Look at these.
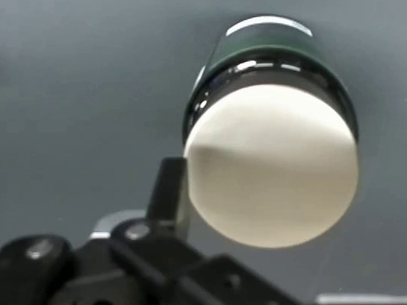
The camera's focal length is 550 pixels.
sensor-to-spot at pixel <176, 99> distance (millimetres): 284
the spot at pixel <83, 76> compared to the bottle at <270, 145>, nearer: bottle at <270, 145>
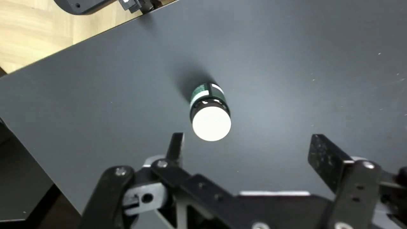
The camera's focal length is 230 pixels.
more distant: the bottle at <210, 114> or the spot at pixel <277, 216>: bottle at <210, 114>
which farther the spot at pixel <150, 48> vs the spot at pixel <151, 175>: spot at pixel <150, 48>
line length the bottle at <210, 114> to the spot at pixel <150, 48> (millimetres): 175
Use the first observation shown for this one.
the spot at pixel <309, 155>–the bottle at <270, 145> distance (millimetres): 12
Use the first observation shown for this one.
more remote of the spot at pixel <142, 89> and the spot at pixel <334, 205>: spot at pixel <142, 89>
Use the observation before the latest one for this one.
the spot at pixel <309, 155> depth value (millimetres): 158
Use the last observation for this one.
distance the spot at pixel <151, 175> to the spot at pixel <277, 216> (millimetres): 59
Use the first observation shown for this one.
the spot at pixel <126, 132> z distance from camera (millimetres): 295
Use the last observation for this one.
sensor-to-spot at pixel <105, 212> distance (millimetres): 83
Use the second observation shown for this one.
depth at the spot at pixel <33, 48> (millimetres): 1147
